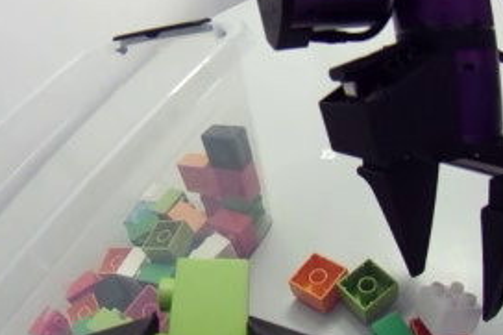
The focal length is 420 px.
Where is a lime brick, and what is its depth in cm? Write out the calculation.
Position in the image: (213, 324)
Edge pixels: (166, 317), (247, 319)
Apparent span = √((247 − 166)² + (319 − 317)²) = 81 px
True span ≈ 2.0 cm
Depth = focal length × true span / apparent span = 420 × 2.0 / 81 = 10.4 cm
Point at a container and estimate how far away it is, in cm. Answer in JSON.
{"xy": [23, 208], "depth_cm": 33.8}
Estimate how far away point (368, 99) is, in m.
0.157
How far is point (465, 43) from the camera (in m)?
0.153
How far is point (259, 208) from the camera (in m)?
0.349
